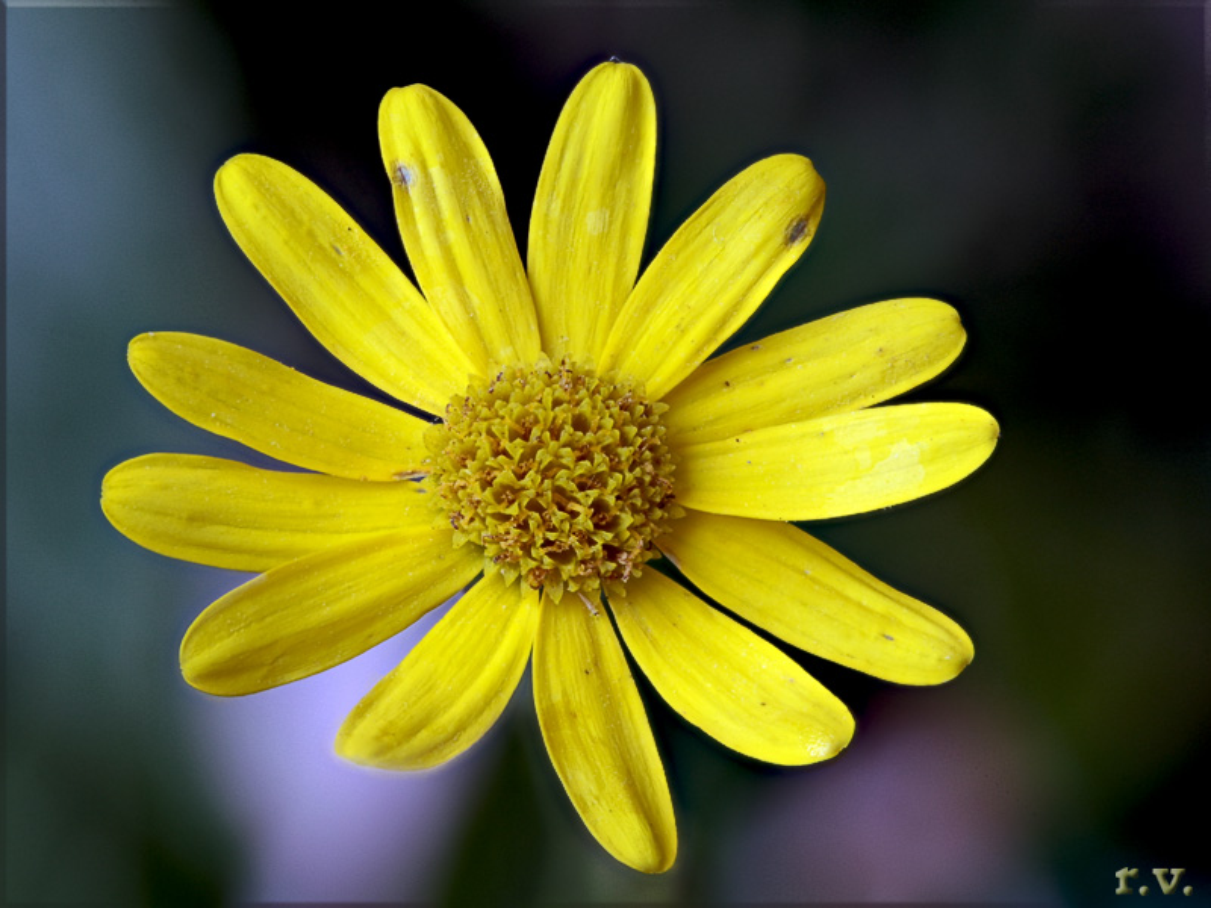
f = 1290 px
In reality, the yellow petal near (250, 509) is 6 millimeters wide.
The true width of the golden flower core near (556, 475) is 14 millimeters.
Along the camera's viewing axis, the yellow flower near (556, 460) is 72 millimeters out.
